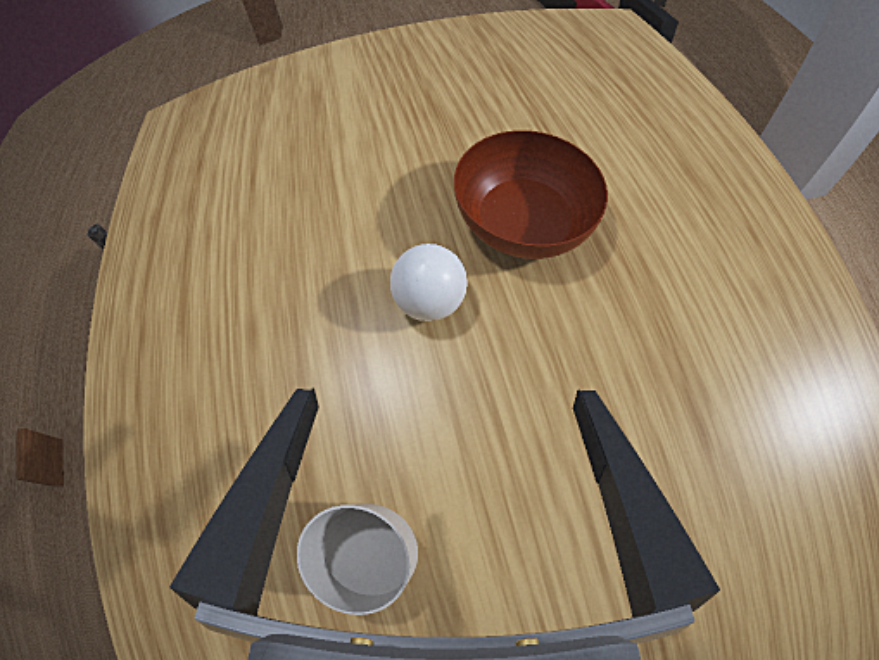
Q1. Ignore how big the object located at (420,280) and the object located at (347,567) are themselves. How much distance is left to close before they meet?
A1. 13.4 centimetres.

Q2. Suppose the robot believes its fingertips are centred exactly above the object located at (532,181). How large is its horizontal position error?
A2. 20.4 centimetres.

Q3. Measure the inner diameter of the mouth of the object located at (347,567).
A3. 6.7 centimetres.

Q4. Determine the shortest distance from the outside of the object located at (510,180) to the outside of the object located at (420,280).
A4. 2.6 centimetres.

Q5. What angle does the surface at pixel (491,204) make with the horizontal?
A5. 2 deg.

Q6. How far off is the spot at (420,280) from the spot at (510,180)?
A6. 16.1 centimetres.

